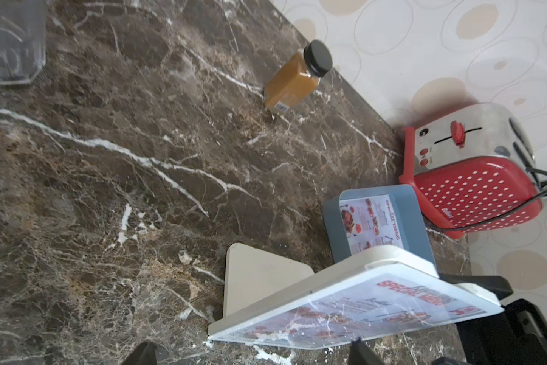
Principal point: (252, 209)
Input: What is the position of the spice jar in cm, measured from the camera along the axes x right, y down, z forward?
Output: (5.9, -16.9, 35.7)
